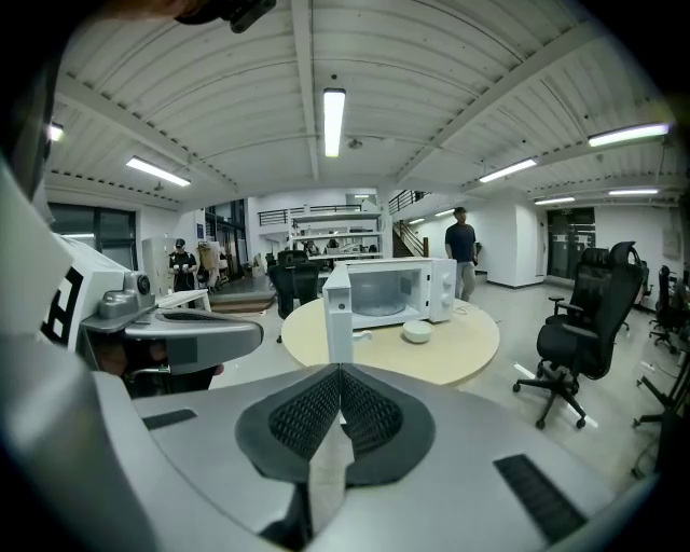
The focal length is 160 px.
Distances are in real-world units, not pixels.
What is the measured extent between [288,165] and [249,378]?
11.457ft

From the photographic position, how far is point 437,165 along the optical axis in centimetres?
266.6

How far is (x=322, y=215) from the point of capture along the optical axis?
10.003 ft

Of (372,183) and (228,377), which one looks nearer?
(228,377)

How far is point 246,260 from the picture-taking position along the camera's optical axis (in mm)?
5629

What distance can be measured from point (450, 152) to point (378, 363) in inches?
141.89

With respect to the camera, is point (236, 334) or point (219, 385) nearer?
point (236, 334)

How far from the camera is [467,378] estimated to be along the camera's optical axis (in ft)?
1.047

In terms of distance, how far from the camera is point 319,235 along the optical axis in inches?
130.19

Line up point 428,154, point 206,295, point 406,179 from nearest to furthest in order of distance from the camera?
point 206,295 < point 428,154 < point 406,179

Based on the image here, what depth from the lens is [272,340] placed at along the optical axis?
6.645ft

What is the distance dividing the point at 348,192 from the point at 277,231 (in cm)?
277.9

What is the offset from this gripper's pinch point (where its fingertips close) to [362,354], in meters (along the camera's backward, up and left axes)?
(-0.368, -0.163, -0.073)

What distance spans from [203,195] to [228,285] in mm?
2712

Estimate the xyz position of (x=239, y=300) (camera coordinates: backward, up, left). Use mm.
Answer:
(-3243, -363, 2217)

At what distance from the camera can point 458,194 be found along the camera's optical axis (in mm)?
3597

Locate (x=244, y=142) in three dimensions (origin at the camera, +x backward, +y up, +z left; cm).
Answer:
(-176.9, 210.1, 144.4)

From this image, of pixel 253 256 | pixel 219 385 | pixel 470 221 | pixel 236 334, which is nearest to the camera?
pixel 236 334

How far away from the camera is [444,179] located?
10.743 ft

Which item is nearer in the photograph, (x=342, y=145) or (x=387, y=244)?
(x=342, y=145)

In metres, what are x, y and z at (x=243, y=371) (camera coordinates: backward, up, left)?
(-1.406, -0.896, 1.000)

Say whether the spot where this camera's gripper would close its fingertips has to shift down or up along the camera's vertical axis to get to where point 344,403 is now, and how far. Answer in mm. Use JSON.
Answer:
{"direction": "down", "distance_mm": 28}

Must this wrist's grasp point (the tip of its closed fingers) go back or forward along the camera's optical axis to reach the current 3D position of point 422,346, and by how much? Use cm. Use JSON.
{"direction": "forward", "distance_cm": 36.4}

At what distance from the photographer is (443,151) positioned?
2.141 m

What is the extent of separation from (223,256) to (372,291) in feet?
18.042

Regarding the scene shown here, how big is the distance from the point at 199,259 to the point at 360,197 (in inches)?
208.37

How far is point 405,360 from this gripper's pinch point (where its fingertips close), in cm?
40.2
